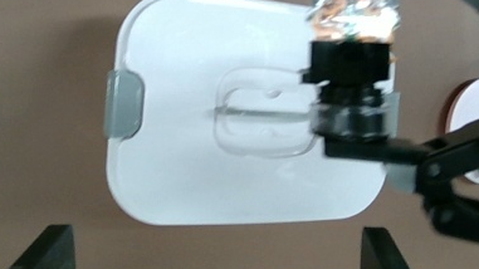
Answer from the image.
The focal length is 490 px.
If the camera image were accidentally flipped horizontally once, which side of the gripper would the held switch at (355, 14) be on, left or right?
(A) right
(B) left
B
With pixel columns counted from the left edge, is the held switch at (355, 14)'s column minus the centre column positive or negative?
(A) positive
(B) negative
A
